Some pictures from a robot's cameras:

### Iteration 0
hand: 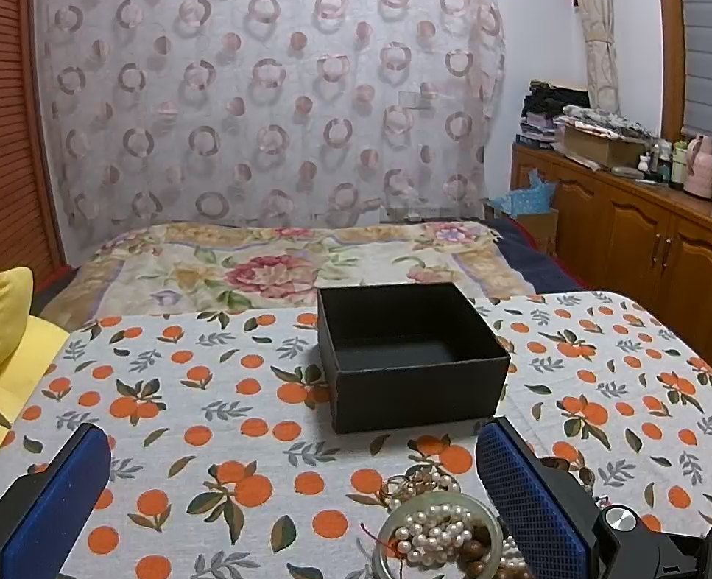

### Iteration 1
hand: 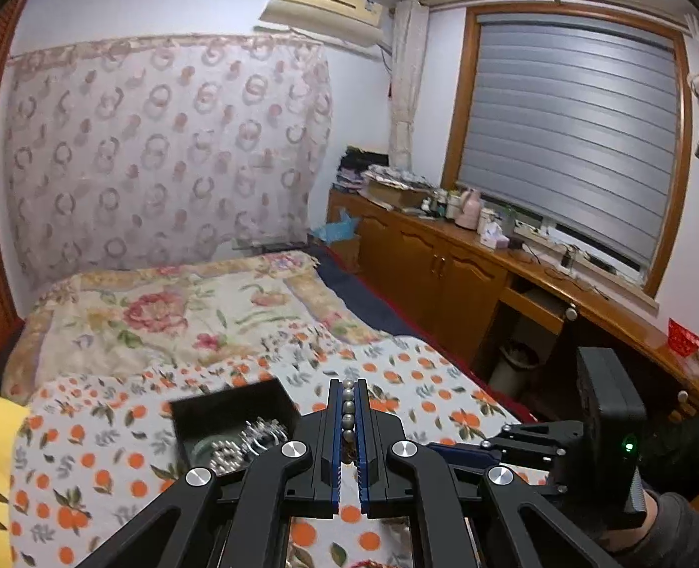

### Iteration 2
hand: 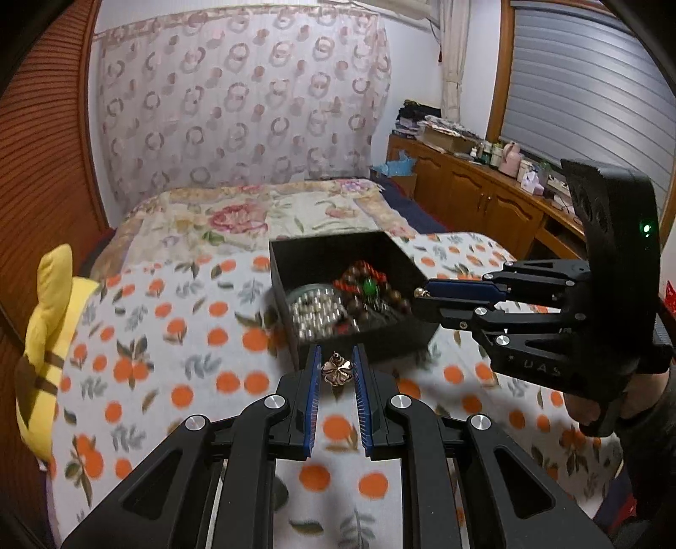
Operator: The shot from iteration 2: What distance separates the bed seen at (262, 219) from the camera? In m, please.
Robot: Roughly 1.00 m.
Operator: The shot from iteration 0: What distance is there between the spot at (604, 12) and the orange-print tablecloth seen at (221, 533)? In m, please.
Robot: Roughly 2.53 m.
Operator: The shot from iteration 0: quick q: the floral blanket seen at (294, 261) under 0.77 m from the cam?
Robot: Nope.
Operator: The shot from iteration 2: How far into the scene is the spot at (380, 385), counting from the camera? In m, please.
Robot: Roughly 0.09 m.
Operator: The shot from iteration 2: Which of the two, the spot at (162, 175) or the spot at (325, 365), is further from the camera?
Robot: The spot at (162, 175).
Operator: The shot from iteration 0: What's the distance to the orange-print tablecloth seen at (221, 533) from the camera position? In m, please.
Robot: Roughly 0.23 m.
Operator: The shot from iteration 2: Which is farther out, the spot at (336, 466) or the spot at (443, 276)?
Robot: The spot at (443, 276).
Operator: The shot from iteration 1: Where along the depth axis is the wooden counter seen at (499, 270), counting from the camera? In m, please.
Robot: Roughly 1.32 m.
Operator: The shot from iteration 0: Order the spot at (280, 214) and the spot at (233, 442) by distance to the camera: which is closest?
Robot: The spot at (233, 442).
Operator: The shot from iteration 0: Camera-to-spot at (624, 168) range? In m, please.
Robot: Roughly 1.63 m.
